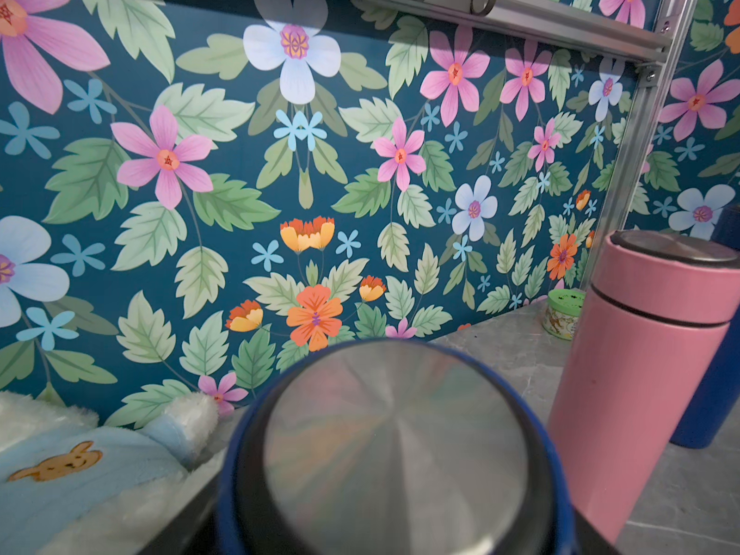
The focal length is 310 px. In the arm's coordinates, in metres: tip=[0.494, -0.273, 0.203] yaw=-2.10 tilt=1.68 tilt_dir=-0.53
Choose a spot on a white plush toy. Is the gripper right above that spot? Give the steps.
White plush toy: at (65, 486)
Spot straight below the gripper: (386, 454)
Offset right in the image ≈ -0.181 m
Offset up in the image ≈ 0.055 m, ignoring height (the point only appears below the landing spot because of the viewpoint)
Image right, in the arm's axes = (cos(yaw), sin(yaw)) = (cos(-2.10), sin(-2.10)) = (-0.505, -0.863)
Image up, in the arm's axes = (-sin(yaw), cos(yaw)) = (0.863, -0.505)
Move = offset right * image right + offset up * image up = -0.181 * (-0.505, -0.863) + 0.055 * (0.863, -0.505) = (0.139, 0.128) m
New position = tip + move = (0.494, -0.273) + (0.139, 0.128) = (0.633, -0.145) m
Distance to move = sqrt(0.139^2 + 0.128^2) = 0.189 m
Lined up (within 0.02 m)? 0.189 >= 0.02, so no
